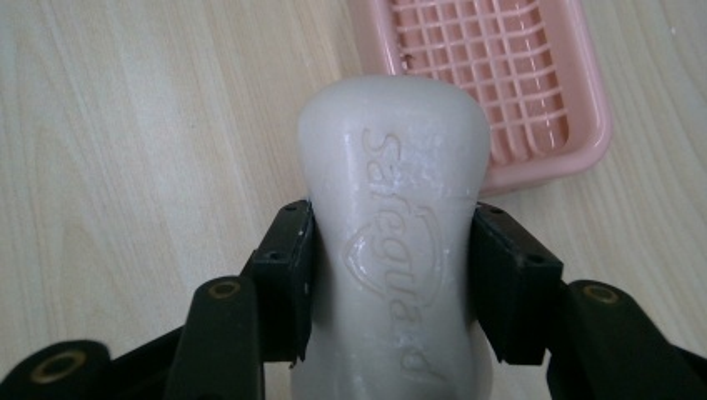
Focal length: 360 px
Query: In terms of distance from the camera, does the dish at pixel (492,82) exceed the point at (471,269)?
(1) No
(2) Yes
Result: 2
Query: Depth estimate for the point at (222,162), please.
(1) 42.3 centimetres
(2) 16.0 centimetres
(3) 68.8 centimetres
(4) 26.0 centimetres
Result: 2
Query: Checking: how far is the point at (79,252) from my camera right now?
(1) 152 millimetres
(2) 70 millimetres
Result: 1
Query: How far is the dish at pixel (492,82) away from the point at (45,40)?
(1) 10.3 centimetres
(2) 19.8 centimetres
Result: 2
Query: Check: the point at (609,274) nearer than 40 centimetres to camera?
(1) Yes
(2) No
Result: 1
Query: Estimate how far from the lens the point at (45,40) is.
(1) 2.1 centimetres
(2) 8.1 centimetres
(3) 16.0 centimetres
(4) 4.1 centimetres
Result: 3
